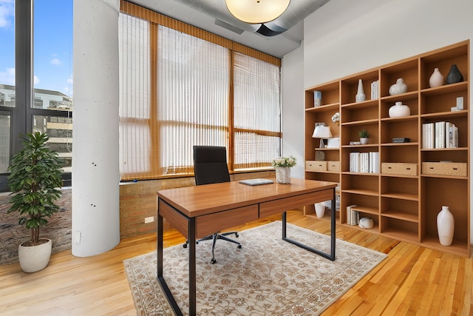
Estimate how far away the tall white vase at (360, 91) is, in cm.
313.7
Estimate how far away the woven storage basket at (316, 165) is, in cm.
360.5
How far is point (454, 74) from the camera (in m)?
2.367
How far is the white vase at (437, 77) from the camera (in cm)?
248.6
